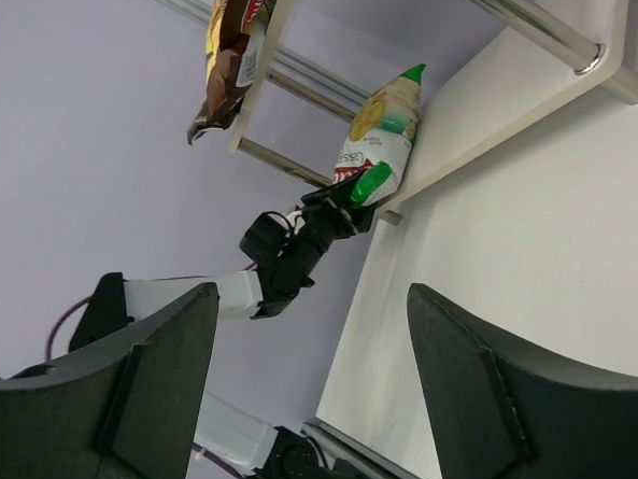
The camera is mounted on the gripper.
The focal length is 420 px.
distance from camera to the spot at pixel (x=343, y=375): 75.6 cm.
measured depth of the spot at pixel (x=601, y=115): 43.7 cm.
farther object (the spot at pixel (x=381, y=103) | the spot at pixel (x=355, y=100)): The spot at pixel (x=355, y=100).
